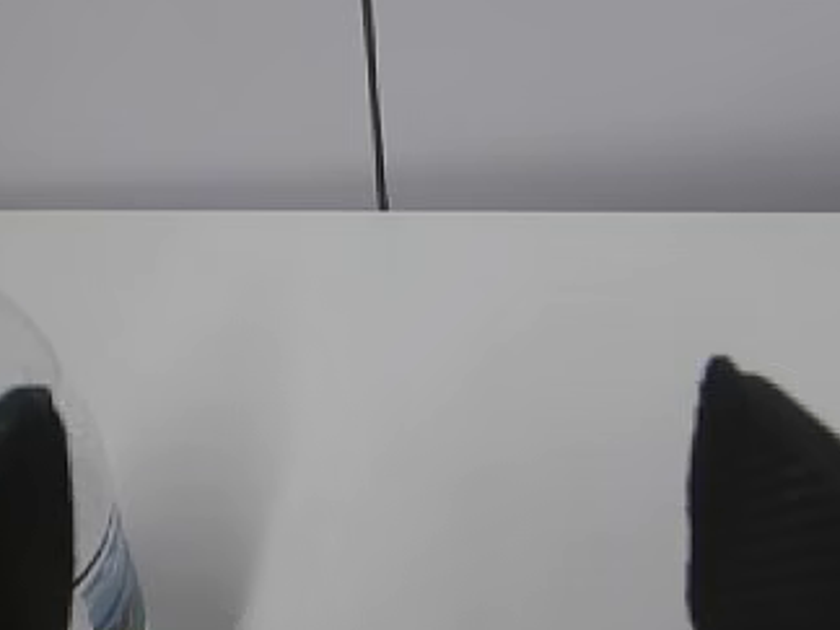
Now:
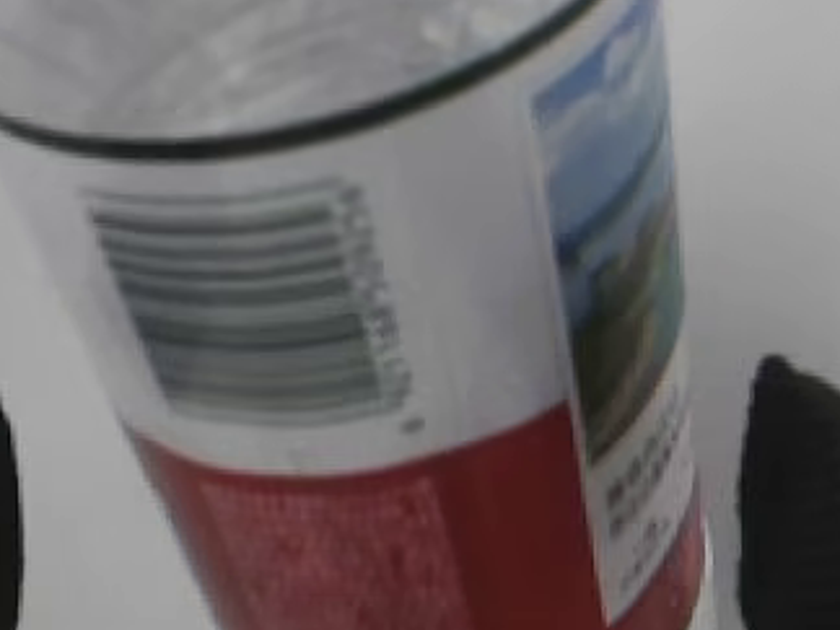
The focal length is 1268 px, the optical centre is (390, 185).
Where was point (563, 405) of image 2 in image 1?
out of view
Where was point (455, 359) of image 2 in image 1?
out of view
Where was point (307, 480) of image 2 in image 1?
out of view
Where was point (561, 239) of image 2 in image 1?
[95, 628]
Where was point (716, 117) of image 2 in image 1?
[169, 439]
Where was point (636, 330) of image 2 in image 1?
out of view
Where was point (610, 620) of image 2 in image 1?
out of view
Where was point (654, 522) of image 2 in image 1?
out of view
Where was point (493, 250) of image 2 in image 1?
out of view
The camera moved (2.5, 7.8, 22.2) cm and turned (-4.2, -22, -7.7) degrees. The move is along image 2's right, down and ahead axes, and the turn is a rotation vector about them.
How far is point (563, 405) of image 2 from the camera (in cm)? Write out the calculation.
In image 1: out of view, so can't triangulate
Estimated depth ≈ 11.4 cm
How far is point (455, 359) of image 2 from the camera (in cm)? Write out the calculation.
In image 1: out of view, so can't triangulate
Estimated depth ≈ 10.6 cm
